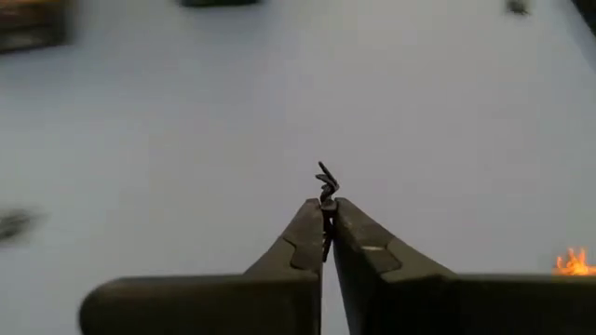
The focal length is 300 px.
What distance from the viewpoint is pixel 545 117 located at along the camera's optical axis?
268mm

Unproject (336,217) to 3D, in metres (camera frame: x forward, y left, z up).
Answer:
(0.093, -0.012, -0.016)

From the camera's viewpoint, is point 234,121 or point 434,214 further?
point 234,121

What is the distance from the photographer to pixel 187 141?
9.55 inches

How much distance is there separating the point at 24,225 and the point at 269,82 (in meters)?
0.21

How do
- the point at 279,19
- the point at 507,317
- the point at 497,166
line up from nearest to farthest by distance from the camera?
the point at 507,317 → the point at 497,166 → the point at 279,19

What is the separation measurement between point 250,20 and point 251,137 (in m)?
0.13

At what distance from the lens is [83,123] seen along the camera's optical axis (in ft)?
0.81

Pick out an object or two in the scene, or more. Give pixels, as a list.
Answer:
- tiny black trinket [325, 182]

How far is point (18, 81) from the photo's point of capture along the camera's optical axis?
0.26 m

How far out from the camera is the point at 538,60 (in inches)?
11.57

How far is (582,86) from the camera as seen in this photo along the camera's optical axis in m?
0.28

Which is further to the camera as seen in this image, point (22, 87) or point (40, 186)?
point (22, 87)

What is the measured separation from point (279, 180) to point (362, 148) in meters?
0.07

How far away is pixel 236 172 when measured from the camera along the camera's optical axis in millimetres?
234

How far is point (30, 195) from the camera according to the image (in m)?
0.22

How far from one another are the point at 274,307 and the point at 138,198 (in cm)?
22.0

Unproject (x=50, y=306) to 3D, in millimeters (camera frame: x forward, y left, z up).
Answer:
(191, 157, -90)
